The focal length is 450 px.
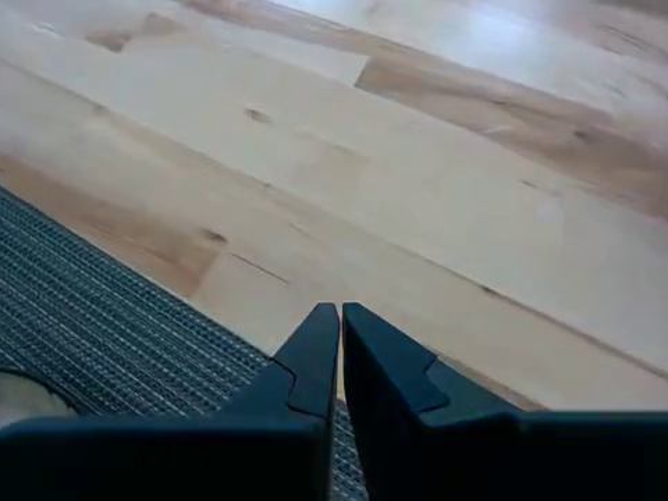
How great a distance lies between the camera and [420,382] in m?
0.068

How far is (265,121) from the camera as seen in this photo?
326 mm

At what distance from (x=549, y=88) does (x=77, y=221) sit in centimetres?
34.2

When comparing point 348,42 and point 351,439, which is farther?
point 348,42

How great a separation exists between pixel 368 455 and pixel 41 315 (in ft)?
0.974

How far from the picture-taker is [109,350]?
0.929 ft

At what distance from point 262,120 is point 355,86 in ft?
0.235

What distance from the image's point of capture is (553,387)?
0.833 feet

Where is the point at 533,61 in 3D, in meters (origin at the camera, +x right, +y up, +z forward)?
(0.138, 0.130, 0.320)

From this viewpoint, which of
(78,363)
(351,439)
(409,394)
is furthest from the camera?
(78,363)

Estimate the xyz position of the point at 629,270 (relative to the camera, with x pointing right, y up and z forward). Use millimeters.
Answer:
(170, -12, 270)

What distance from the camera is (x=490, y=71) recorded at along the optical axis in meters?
0.321

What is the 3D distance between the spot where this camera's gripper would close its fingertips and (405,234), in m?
0.186

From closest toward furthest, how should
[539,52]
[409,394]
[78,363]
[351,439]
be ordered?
1. [409,394]
2. [351,439]
3. [78,363]
4. [539,52]

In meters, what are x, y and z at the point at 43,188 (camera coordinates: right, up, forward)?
(-0.219, 0.047, 0.327)

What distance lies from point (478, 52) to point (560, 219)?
134mm

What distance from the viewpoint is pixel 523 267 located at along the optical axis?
0.905ft

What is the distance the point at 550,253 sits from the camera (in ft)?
0.910

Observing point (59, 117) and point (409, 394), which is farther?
point (59, 117)

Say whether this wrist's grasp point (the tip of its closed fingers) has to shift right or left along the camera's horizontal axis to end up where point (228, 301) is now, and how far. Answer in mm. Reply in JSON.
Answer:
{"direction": "left", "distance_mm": 71}

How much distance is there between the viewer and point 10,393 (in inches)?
10.19

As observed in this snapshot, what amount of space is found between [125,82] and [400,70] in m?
0.215

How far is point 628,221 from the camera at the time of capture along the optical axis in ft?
0.916

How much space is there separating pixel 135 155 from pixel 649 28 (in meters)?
0.371

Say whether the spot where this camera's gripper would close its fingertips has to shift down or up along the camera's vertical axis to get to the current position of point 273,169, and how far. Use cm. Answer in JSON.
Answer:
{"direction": "up", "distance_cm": 7.5}

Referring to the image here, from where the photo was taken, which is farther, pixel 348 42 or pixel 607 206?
pixel 348 42

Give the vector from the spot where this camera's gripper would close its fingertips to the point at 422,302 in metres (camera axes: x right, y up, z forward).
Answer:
(0.048, -0.013, 0.165)
